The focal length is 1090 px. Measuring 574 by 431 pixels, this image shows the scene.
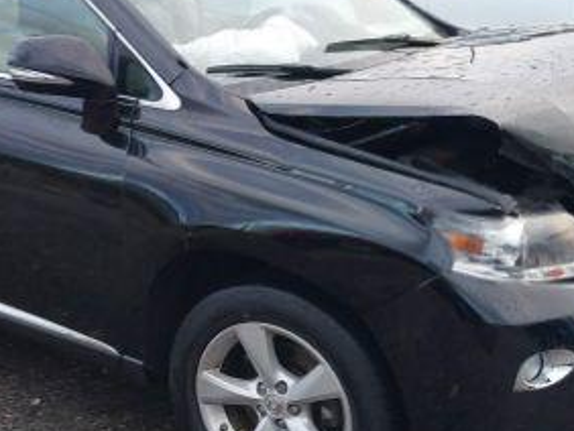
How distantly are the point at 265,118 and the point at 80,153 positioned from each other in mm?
644

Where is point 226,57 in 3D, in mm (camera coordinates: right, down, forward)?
(-198, -516, 3565)

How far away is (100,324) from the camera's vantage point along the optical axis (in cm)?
349

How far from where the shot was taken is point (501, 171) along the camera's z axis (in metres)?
3.07

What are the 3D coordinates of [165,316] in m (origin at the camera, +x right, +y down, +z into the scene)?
(-0.38, 0.31, 3.36)

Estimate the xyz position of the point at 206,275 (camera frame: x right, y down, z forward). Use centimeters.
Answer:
(-24, 18, 327)

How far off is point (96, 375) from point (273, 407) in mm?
1295

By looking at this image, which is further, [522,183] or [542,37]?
[542,37]

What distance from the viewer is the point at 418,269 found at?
2.80 meters

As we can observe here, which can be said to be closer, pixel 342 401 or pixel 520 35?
pixel 342 401

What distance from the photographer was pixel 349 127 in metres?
3.06

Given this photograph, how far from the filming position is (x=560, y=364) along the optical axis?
2.85 metres

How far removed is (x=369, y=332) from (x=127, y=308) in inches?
33.7

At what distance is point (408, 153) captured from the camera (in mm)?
3051

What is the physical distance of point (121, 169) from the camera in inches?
130

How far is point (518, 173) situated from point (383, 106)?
0.43 metres

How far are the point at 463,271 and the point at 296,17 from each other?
5.12 ft

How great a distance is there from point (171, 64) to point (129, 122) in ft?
0.74

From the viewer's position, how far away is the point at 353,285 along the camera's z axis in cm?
288

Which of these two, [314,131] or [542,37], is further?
[542,37]

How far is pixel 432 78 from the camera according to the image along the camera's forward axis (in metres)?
3.24
